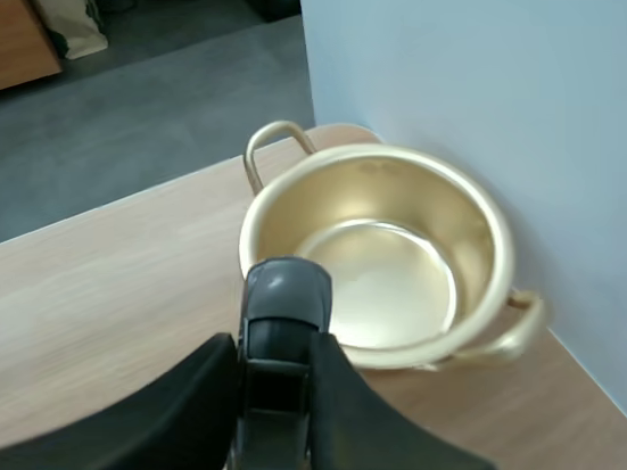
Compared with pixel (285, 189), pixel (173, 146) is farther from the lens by 4 feet.
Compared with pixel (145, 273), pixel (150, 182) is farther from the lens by 4 feet.
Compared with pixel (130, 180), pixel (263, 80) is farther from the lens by 1 foot.
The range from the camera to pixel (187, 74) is 6 feet.
